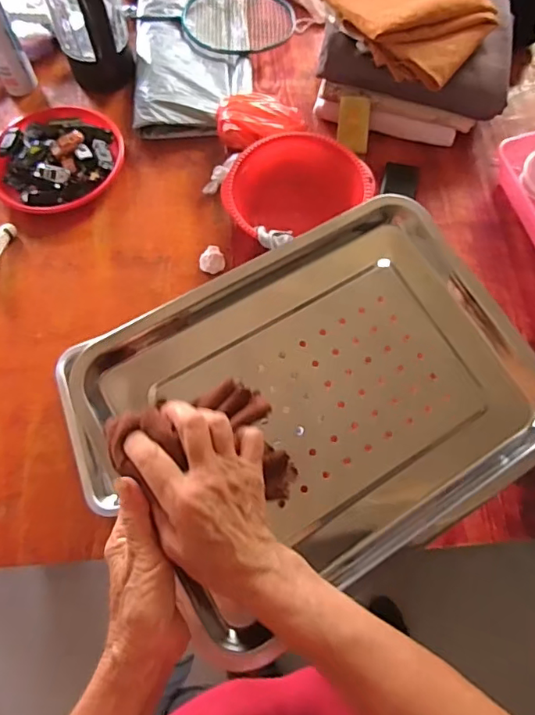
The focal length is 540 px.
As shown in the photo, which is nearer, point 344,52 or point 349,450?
point 349,450

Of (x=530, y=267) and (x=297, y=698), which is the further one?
(x=530, y=267)

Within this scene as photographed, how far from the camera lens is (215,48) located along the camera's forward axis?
1.09 metres

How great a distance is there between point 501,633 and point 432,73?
4.350ft

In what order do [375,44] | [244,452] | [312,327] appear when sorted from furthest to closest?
1. [375,44]
2. [312,327]
3. [244,452]

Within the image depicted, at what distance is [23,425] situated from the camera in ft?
2.72

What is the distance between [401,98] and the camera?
94.9 cm

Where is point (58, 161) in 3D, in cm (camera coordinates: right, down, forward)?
(-38.5, -36.3, 96.2)

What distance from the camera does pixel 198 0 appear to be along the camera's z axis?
1.12 m

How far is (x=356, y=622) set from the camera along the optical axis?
1.155ft

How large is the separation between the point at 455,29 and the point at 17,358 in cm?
91.4

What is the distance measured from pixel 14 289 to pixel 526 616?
1.40 meters

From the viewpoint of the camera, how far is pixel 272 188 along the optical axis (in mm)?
924

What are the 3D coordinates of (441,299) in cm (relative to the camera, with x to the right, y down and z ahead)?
(15.5, -5.3, 48.3)

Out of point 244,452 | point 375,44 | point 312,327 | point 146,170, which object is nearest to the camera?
point 244,452

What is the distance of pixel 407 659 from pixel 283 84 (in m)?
1.05

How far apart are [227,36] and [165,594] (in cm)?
112.2

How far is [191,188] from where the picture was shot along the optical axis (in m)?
0.98

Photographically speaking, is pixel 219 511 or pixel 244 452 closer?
pixel 219 511

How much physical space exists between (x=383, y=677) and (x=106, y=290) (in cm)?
74.4

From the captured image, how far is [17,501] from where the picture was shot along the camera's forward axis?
30.34 inches

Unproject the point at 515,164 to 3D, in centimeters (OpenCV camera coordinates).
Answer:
(43.2, -33.7, 92.7)

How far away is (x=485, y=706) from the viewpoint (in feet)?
1.07
